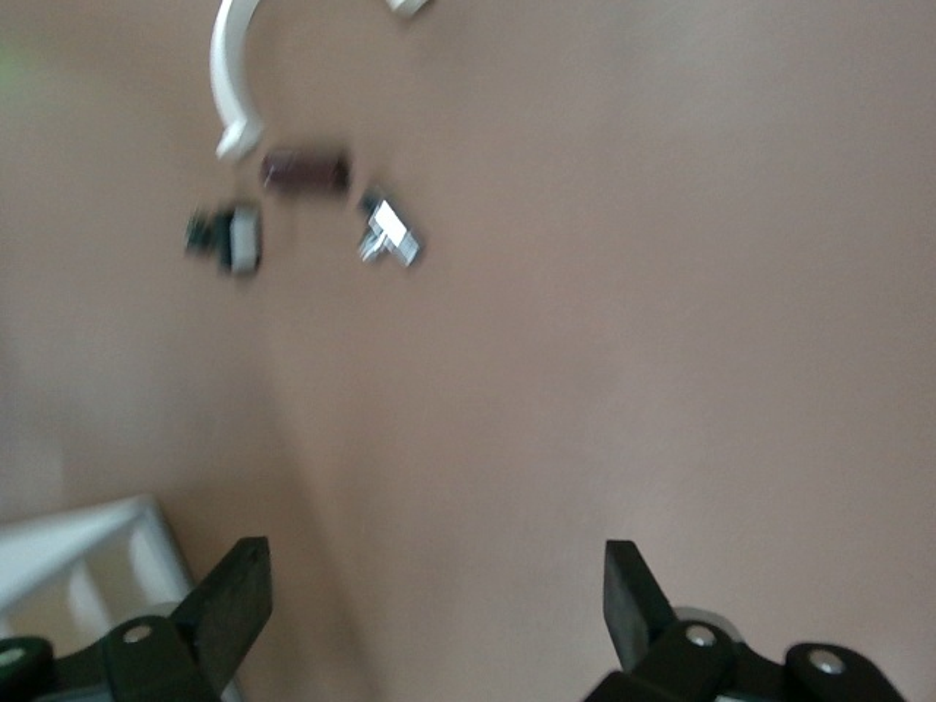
The lateral correction needed for the white curved clip at (228,76) is to the left.
Along the tool axis, the white curved clip at (228,76) sits beyond the tool tip by 11.2 inches.
